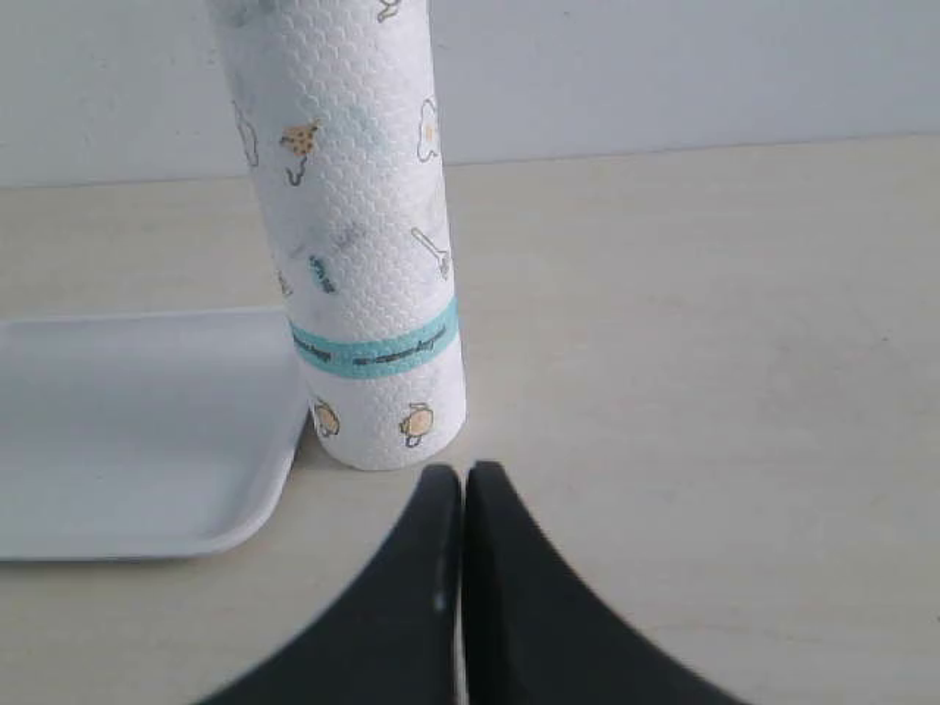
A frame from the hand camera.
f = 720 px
Prompt: If the image were cropped to keep only x >= width / 2, would the part of the tray at 152,426 be cut out?
Response: yes

Prompt: Want the tray at 152,426 closer to the image centre? Push it from which side, right or left?
Response: left

